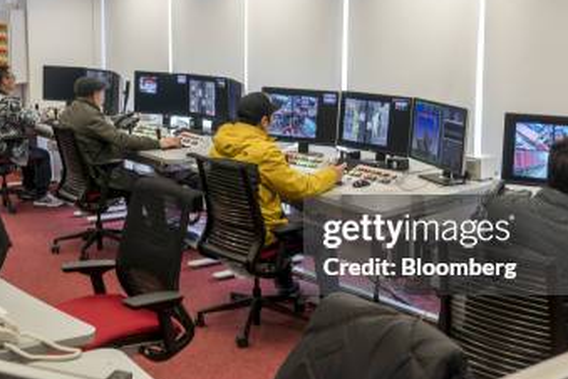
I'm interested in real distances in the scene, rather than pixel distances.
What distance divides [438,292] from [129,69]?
6.86 metres

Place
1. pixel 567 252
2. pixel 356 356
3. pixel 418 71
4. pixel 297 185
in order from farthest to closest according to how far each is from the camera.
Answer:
pixel 418 71 > pixel 297 185 > pixel 567 252 > pixel 356 356

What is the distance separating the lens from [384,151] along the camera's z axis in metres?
5.06

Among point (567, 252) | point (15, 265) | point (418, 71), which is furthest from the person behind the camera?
point (418, 71)

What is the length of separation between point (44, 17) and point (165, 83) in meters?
3.36

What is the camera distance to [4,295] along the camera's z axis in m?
2.60

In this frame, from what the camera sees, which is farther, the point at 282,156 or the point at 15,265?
the point at 15,265

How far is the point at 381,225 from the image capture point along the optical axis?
4297 mm

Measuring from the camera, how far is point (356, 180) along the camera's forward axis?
471 cm

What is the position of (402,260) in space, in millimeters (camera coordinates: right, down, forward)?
(651, 389, 4518)

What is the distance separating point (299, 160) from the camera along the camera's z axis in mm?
5305

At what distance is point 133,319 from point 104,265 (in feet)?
1.12

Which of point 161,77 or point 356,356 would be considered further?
point 161,77

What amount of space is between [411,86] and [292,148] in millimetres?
1251

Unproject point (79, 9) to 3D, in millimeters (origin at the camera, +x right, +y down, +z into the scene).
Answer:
(-2527, -2227, 9554)

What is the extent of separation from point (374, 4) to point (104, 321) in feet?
14.5

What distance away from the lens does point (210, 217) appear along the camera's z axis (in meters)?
4.36

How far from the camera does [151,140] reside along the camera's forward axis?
5807 mm

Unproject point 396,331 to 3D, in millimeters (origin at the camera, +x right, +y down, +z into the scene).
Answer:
(245, 311, 1819)

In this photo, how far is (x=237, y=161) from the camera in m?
4.03

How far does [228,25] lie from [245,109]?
3967 millimetres

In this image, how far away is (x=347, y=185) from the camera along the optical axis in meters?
4.63

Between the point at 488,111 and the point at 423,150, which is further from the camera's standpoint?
the point at 488,111
